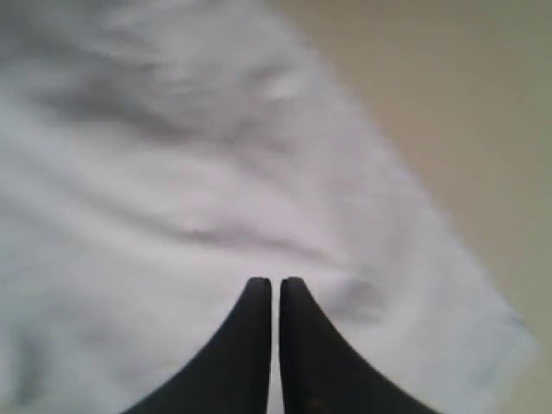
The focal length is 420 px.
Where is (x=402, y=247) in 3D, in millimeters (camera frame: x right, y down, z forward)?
(82, 37, 273)

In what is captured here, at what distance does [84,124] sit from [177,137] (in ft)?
0.14

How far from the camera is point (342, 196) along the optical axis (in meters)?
0.26

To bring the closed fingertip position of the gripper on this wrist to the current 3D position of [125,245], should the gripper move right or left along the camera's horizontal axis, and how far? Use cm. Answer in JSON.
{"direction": "left", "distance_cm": 7.4}

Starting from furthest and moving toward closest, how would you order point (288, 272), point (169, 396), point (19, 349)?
point (288, 272), point (19, 349), point (169, 396)

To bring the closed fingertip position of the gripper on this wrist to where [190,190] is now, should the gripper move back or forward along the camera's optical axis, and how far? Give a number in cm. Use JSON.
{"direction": "forward", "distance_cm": 10.5}

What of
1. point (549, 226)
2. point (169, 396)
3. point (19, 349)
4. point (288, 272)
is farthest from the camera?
point (549, 226)

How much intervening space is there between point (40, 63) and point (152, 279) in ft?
0.38

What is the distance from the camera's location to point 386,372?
26.7 centimetres

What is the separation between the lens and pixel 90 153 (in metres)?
0.21

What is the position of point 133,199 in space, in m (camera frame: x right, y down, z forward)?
(-0.071, 0.005, 0.214)

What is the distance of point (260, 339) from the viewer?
8.4cm

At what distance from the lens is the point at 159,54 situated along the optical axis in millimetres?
221

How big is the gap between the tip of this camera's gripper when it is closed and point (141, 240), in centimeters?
11.7

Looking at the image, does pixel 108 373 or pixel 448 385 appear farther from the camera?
pixel 448 385

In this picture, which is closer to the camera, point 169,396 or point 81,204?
point 169,396

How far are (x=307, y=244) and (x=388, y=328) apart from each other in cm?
7.7

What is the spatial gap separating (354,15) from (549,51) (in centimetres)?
18.1

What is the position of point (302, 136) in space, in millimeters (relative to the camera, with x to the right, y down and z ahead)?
(16, -32, 251)

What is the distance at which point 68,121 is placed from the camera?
20.4cm

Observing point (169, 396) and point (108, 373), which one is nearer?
point (169, 396)

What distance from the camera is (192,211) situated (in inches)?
8.88

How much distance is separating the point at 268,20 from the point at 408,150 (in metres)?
0.12

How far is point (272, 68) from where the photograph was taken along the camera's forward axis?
0.808ft

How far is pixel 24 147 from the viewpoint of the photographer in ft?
0.65

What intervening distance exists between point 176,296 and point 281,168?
90 millimetres

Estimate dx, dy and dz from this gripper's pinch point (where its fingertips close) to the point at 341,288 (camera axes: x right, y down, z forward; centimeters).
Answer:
(4.1, 2.7, 13.6)
